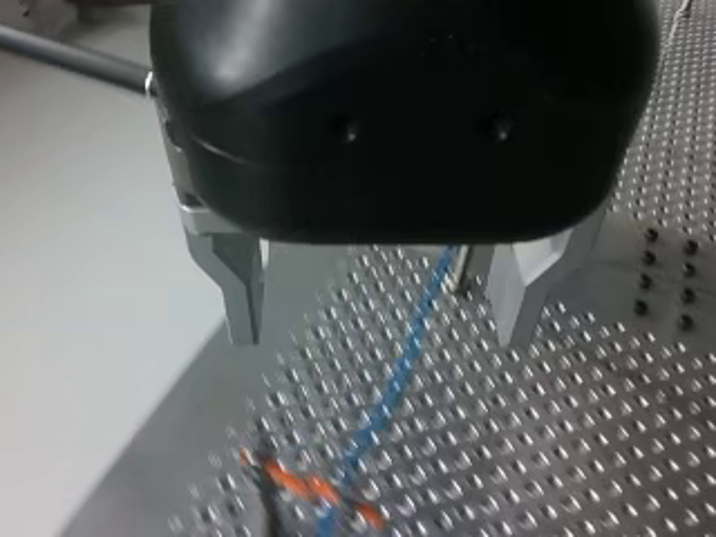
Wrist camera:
- Find a blurred orange clip. Give the pixel, then the depth in metres. Answer 'NOT_FOUND' if you can't see it.
- (312, 493), 0.36 m
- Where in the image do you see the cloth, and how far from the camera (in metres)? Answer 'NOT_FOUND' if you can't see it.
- NOT_FOUND
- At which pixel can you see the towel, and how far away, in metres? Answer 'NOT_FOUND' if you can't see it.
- NOT_FOUND
